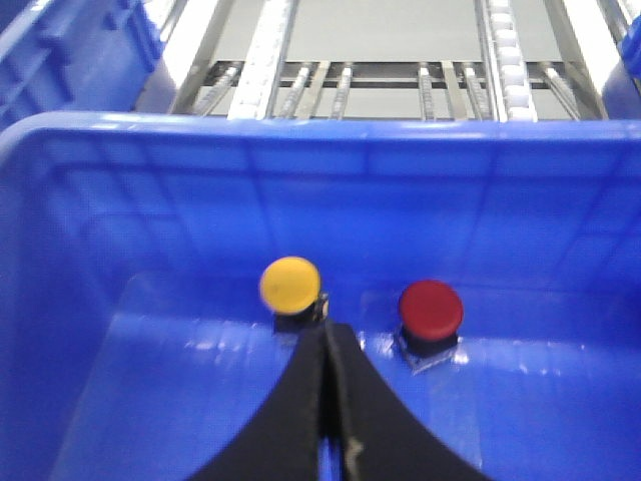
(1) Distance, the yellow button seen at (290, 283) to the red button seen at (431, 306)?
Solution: 3.4 in
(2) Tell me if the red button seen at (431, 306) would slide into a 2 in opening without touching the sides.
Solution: Yes
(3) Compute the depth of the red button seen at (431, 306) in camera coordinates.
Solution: 11.4 in
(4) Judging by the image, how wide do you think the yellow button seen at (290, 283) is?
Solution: 1.5 in
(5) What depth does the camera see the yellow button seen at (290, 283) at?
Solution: 11.9 in
